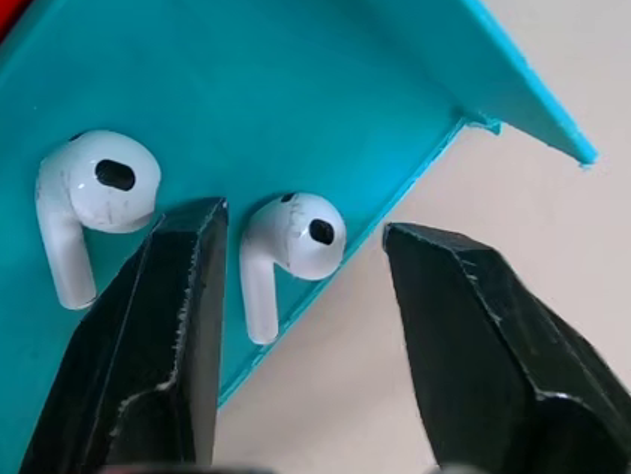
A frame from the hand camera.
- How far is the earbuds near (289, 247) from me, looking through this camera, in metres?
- 0.102m.
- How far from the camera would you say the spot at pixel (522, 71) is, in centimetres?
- 7.7cm.
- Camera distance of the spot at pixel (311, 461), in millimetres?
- 135mm.
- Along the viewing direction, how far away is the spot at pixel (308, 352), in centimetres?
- 12.5cm.
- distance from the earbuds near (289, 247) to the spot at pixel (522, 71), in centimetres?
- 4.6cm.
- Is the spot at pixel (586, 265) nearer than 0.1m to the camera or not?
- Nope.
